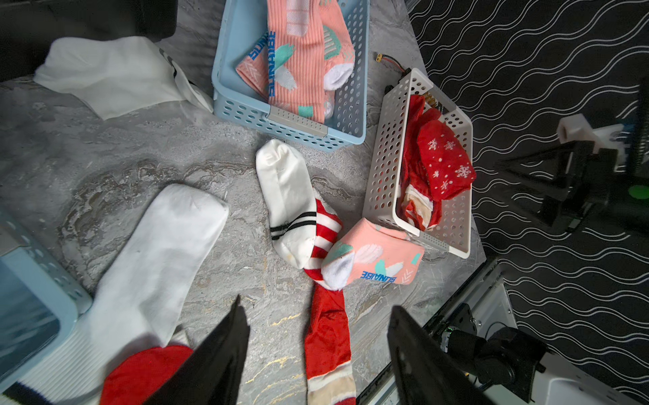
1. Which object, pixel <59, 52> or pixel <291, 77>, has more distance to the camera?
Pixel <291, 77>.
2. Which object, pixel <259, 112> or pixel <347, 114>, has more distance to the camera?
Pixel <347, 114>.
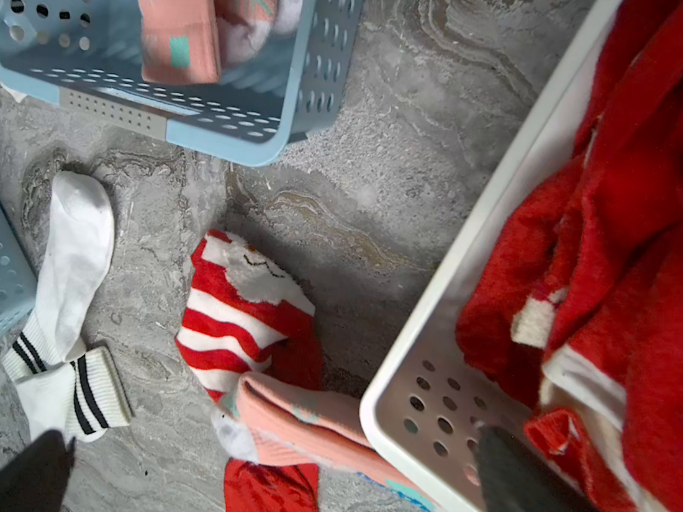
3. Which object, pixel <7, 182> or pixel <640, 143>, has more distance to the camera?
Pixel <7, 182>.
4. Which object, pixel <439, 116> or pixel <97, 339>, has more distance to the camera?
Pixel <97, 339>.
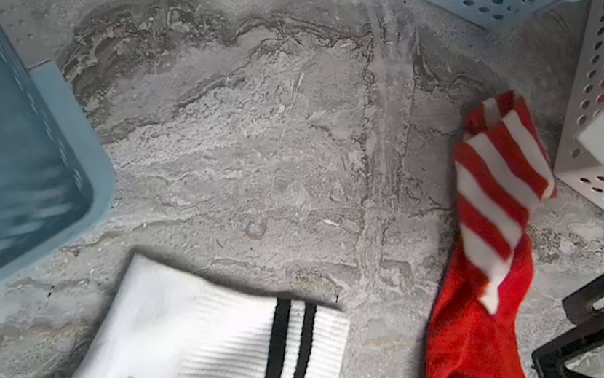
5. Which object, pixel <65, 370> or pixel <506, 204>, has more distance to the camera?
Pixel <506, 204>.
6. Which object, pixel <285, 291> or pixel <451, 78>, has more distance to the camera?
Pixel <451, 78>.
